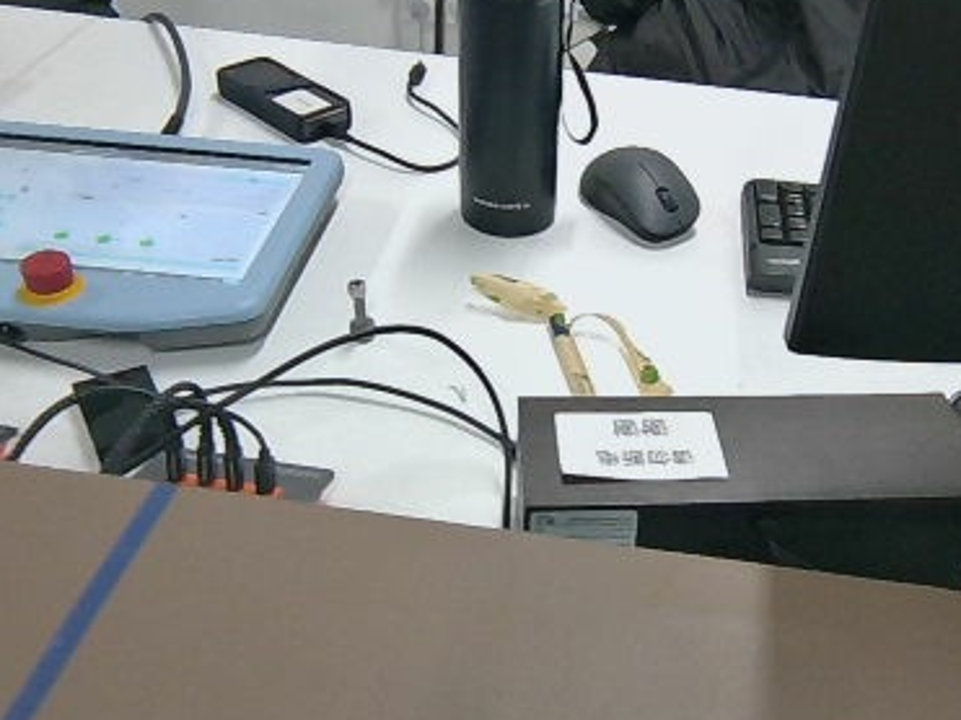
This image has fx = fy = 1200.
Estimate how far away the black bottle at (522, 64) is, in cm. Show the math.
Physical size ≈ 6.7 cm
Endpoints: (459, 64), (560, 64)
Size in pixels = 560 - 459 = 101 px
Distance = focal length · physical size / size in pixels = 1200 · 6.7 / 101 = 79.6 cm
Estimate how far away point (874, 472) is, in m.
0.581
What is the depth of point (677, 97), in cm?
107.1
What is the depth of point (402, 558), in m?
0.464
